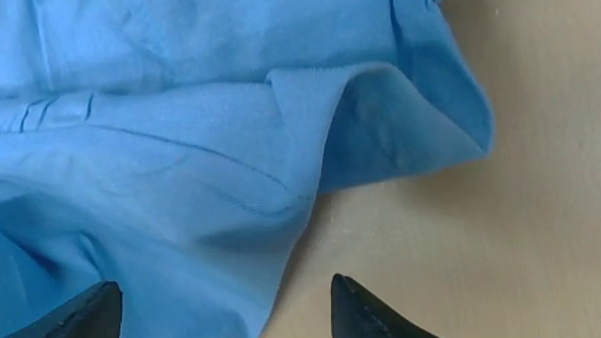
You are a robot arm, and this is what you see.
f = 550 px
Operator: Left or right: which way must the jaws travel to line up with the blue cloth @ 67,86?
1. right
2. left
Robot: 2
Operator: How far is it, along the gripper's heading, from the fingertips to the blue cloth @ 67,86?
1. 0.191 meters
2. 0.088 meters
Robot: 2
